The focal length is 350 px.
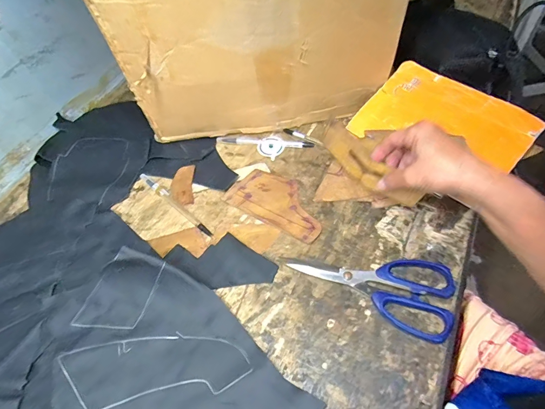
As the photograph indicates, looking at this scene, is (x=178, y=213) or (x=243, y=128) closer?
(x=178, y=213)

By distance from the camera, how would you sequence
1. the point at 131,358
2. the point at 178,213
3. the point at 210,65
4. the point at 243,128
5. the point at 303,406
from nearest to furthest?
the point at 303,406 → the point at 131,358 → the point at 210,65 → the point at 178,213 → the point at 243,128

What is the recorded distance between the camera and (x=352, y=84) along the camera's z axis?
49.7 cm

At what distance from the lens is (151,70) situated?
41.6cm

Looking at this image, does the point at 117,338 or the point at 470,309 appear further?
the point at 470,309

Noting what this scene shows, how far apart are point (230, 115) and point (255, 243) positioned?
191mm

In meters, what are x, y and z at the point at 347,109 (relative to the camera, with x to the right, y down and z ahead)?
(0.114, -0.144, 0.530)

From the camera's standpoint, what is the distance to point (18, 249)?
0.45 m

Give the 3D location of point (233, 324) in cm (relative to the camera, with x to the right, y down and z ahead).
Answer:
(-4.2, 12.9, 37.6)

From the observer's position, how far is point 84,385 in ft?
1.15

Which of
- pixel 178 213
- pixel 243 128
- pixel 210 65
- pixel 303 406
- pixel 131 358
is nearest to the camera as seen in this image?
pixel 303 406

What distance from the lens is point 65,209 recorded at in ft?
1.59

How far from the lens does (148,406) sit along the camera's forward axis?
33.9 centimetres

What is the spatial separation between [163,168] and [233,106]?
0.14 meters

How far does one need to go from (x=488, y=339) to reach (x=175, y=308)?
0.39 metres

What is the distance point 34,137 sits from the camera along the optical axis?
553 mm

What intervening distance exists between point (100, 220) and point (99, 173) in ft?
0.26

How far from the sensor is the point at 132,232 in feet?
1.50

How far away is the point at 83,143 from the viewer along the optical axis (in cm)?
54.9

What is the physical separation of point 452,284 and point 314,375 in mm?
178

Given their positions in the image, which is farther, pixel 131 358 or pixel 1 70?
pixel 1 70

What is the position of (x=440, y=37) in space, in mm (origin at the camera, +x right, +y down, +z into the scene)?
(241, -240, 504)

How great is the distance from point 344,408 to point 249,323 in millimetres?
122
